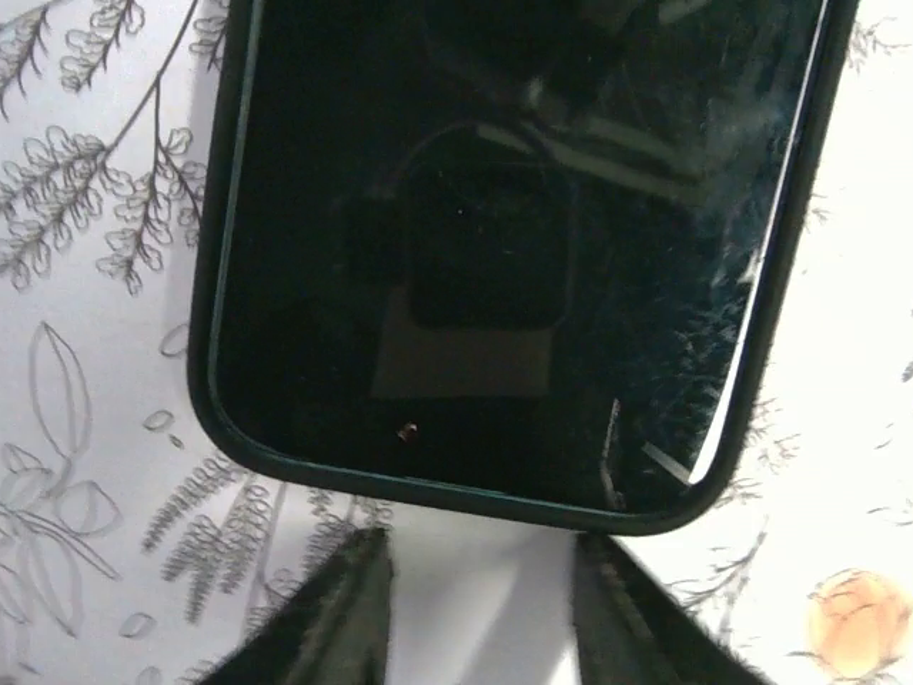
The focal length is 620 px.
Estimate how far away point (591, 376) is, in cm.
8.3
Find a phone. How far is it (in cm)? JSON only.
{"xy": [514, 170], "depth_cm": 8.0}
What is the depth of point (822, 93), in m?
0.079
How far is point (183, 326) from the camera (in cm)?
9.2
